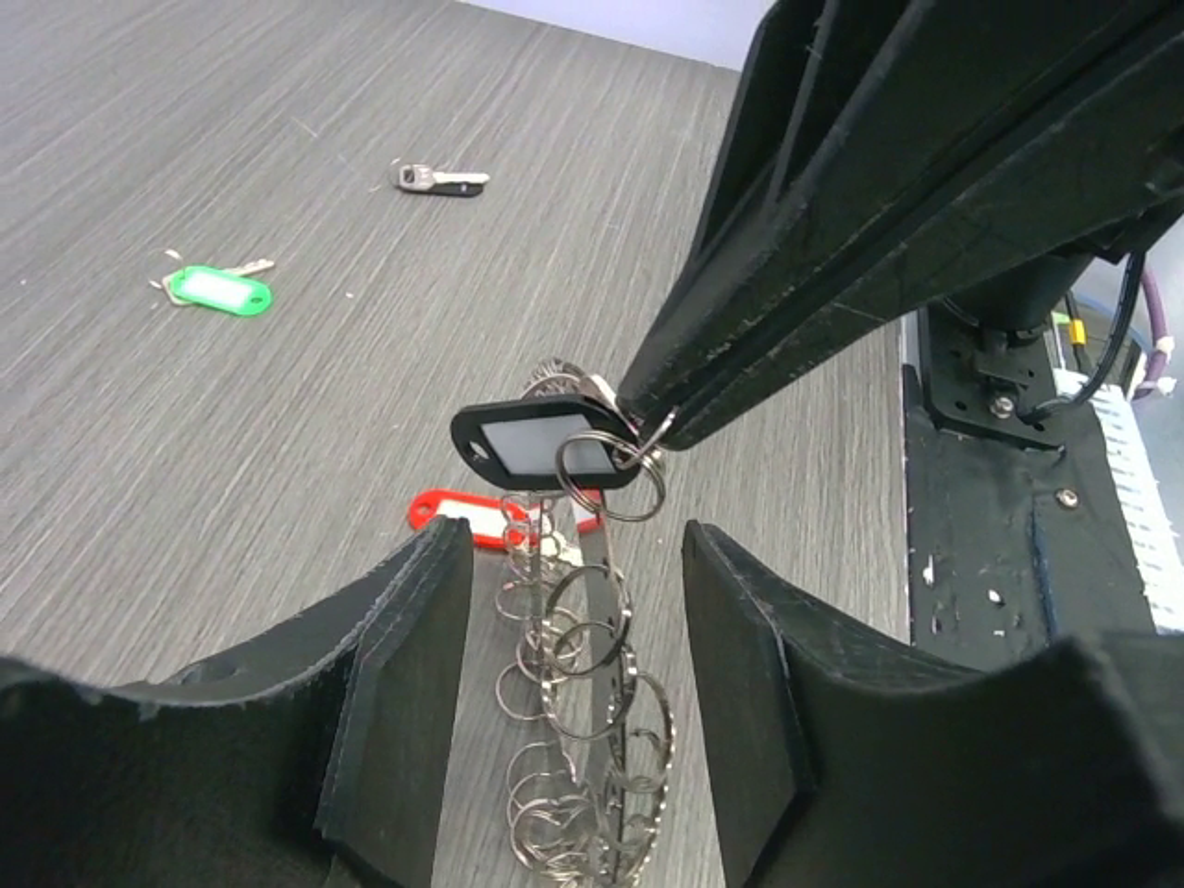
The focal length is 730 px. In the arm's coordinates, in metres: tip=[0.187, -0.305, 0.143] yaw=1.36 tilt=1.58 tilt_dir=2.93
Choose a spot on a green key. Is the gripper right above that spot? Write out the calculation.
Green key: pixel (198, 285)
Spot straight below the gripper: (577, 536)
Offset right in the picture ~ -0.176 m
Offset up in the picture ~ 0.207 m
Picture right, in the arm's axes = (cos(yaw), sin(yaw)) = (cos(1.36), sin(1.36)) = (0.209, 0.978)
Picture up, in the arm's axes = (-sin(yaw), cos(yaw)) = (-0.978, 0.209)
Move = offset right * picture right + offset up * picture up = -0.176 * (0.209, 0.978) + 0.207 * (-0.978, 0.209) = (-0.239, -0.129) m
Target = tip + move = (0.187, -0.305) + (-0.239, -0.129) = (-0.052, -0.434) m
Length of the move = sqrt((-0.239)**2 + (-0.129)**2) = 0.272 m
Lined up (within 0.02 m)? 0.272 >= 0.02, so no
